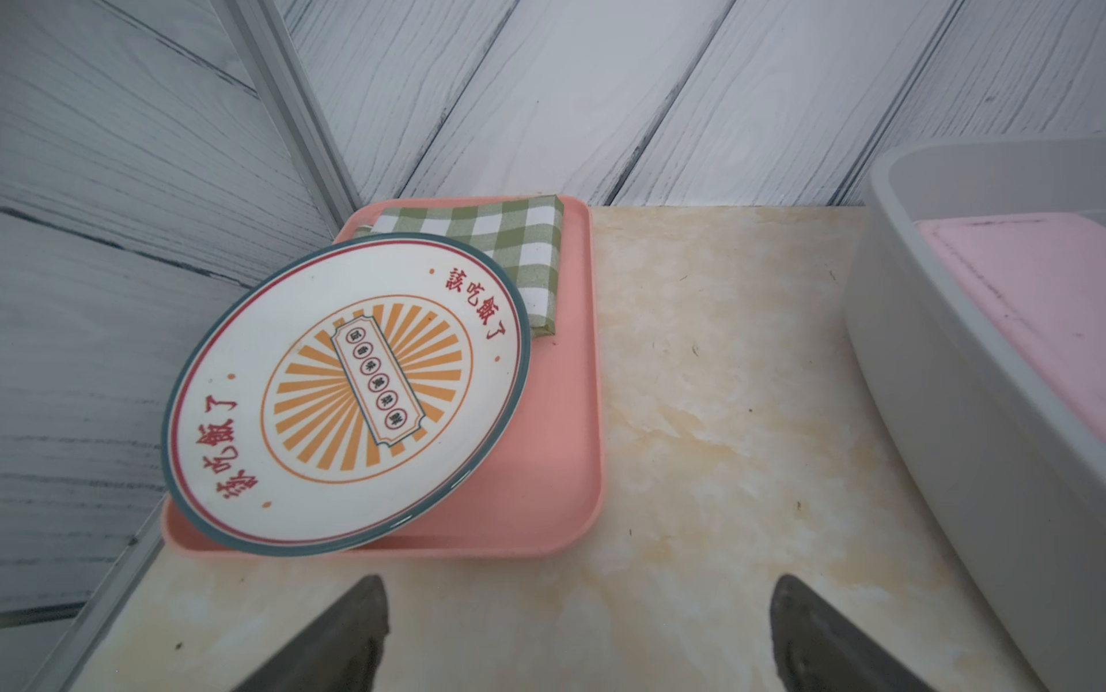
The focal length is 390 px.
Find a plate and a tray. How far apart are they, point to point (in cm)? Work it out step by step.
Plate: at (347, 390), depth ≈ 23.0 cm
Tray: at (538, 479), depth ≈ 20.4 cm
Offset in the image plane ≈ 12.3 cm
Depth offset = 23.0 - 20.4 = 2.6 cm
Straight-line distance = √(offset in the image plane² + depth offset²) = √(12.3² + 2.6²) = 12.6 cm
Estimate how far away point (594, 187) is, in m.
0.385
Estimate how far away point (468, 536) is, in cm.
18.7
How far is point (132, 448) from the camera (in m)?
0.242
